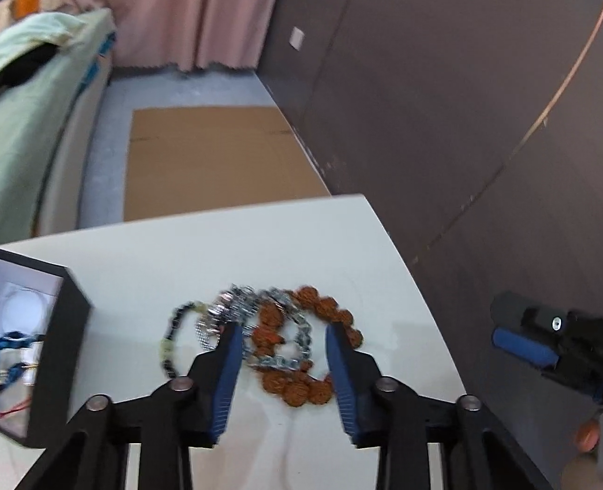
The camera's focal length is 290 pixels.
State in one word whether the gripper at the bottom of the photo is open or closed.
Open

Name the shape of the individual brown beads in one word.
Round

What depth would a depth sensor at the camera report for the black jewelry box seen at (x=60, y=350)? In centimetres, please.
approximately 12.0 centimetres

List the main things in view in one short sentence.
Beaded bracelets and an open black box sit on a white table, with a bed, a pink curtain, flat cardboard on the floor and a dark wall behind.

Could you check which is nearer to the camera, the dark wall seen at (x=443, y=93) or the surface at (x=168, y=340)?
the surface at (x=168, y=340)

